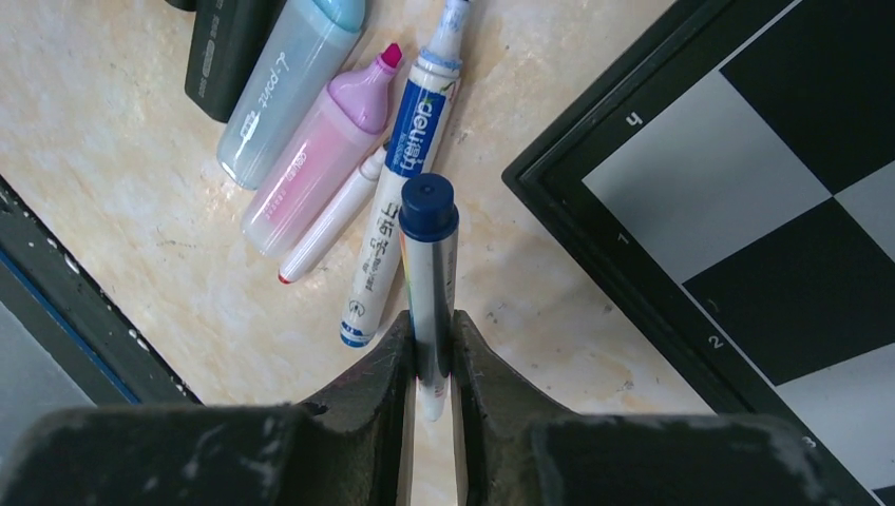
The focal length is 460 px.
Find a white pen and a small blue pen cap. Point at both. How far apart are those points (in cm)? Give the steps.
White pen: pixel (433, 81), depth: about 12.7 cm
Small blue pen cap: pixel (430, 216), depth: about 8.5 cm
Offset in the image plane: about 4.1 cm
Depth offset = 12.7 - 8.5 = 4.2 cm
Distance = sqrt(offset in the image plane^2 + depth offset^2) = sqrt(4.1^2 + 4.2^2) = 5.9 cm
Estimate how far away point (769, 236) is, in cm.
10.1
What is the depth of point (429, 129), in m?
0.13
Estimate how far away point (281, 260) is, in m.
0.20
